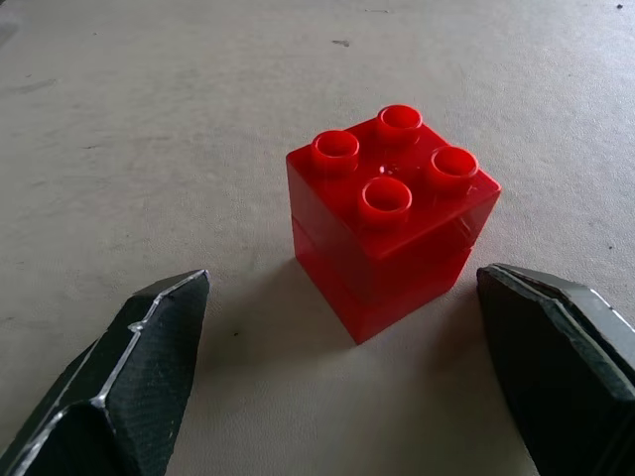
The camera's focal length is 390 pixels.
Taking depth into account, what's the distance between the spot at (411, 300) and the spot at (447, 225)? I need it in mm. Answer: 22
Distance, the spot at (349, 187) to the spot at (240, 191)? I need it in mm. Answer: 58
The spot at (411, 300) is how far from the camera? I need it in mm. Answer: 90
